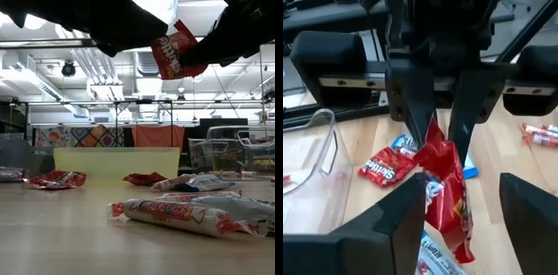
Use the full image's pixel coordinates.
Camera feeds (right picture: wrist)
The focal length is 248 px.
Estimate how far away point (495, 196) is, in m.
0.340
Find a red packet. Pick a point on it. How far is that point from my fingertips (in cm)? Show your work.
Where the fingertips would meet: pixel (463, 183), depth ≈ 11.0 cm
Red packet: pixel (386, 163), depth ≈ 40.6 cm
Forward = object depth − fingertip depth = 40.6 − 11.0 = 29.6 cm
Right of the fingertips ≈ -9.9 cm
Down from the fingertips ≈ 2.0 cm
Distance = √(forward² + right² + down²) = √(29.6² + (-9.9)² + 2.0²) = 31.3 cm
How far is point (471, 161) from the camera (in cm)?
38.7
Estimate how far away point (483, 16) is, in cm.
15.2
